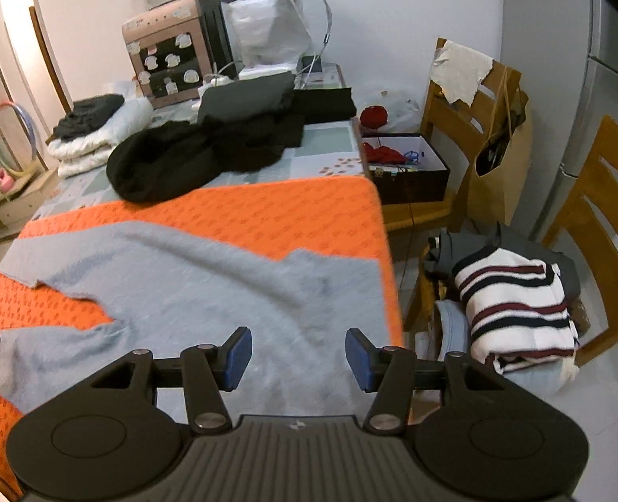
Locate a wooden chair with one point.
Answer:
(598, 202)

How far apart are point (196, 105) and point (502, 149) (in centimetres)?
76.9

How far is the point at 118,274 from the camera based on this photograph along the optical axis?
1.049 ft

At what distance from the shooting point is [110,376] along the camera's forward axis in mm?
68

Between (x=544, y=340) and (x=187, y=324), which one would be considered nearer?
(x=187, y=324)

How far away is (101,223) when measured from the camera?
16.41 inches

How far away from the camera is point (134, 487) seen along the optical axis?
3.1cm

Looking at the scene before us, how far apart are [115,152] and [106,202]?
0.10 m

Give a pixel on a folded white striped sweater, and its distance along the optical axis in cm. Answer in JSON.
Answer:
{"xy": [514, 310], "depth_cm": 37.8}

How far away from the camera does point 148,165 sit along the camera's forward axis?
0.43 meters

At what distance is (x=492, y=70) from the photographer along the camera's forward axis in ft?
1.94

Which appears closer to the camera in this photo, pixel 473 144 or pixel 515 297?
pixel 515 297

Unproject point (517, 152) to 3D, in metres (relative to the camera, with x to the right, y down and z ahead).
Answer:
(0.545, -0.262, 0.609)

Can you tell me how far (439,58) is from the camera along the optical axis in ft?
2.56

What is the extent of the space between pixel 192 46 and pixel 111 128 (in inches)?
14.07

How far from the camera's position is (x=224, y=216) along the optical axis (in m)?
0.38

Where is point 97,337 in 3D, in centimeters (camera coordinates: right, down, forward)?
(-23.0, 9.2, 25.4)

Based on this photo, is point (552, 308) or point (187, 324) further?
point (552, 308)

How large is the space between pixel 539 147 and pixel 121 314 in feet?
3.76
